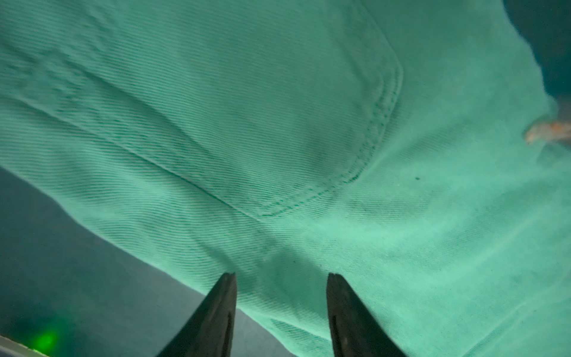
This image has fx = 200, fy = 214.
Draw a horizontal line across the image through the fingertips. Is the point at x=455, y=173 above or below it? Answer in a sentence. In the image, the point at x=455, y=173 is above the fingertips.
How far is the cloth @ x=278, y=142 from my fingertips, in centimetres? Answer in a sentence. The gap is 7.0 centimetres.
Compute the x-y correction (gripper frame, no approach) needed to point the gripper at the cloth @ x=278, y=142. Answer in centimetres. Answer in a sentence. It's 0.3 centimetres left and 5.3 centimetres up.
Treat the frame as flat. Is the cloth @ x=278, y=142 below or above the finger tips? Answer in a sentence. The cloth @ x=278, y=142 appears above the finger tips in the frame.
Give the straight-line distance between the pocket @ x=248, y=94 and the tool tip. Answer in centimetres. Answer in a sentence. The gap is 9.2 centimetres.
